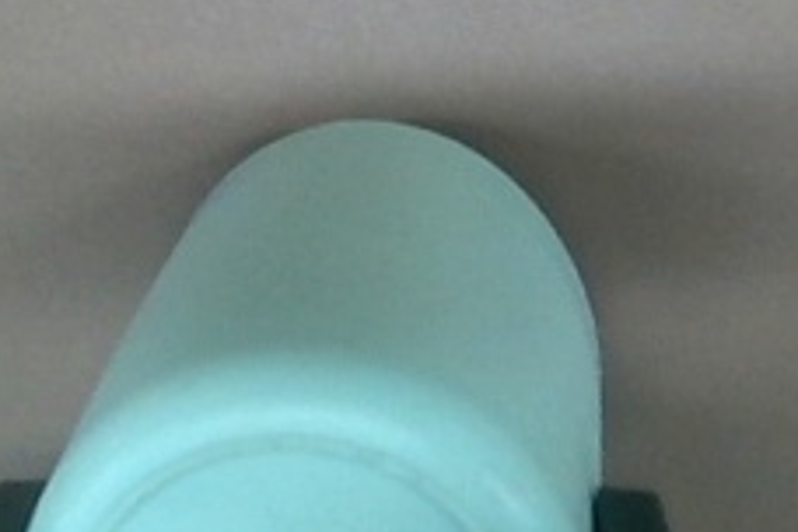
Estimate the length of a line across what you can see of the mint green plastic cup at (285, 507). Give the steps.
True span ≈ 5.3 cm
Edges: (45, 493), (590, 526)
Apparent span = √((590 − 45)² + (526 − 493)²) = 546 px
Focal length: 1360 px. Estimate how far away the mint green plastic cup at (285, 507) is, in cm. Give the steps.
Depth = focal length × true span / apparent span = 1360 × 5.3 / 546 = 13.2 cm
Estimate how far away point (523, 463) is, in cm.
12.8
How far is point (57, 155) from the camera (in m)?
0.21
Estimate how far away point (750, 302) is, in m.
0.21
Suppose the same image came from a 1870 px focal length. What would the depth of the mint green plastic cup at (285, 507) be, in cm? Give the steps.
Depth = focal length × true span / apparent span = 1870 × 5.3 / 546 = 18.2 cm
